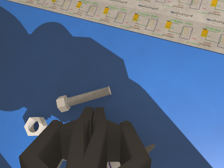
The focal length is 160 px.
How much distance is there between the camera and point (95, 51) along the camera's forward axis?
0.155 metres

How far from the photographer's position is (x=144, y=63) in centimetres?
14.6

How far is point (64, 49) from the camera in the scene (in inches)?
6.28

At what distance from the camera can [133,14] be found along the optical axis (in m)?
0.971

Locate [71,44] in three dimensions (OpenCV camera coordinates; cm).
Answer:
(-4.1, -4.0, 16.0)

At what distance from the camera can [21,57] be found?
163 millimetres

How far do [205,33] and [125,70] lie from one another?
0.925m

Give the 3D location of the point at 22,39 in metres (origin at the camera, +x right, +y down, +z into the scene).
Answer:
(-0.098, -0.048, 0.169)

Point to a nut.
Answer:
(31, 124)

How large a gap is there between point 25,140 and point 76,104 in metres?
0.058

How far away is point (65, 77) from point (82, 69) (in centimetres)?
1.8

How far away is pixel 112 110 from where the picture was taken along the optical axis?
5.45 inches

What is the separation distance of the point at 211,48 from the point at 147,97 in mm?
897

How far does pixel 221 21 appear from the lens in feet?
2.945

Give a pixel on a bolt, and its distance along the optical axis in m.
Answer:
(67, 102), 0.135 m

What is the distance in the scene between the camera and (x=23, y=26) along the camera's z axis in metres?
0.173
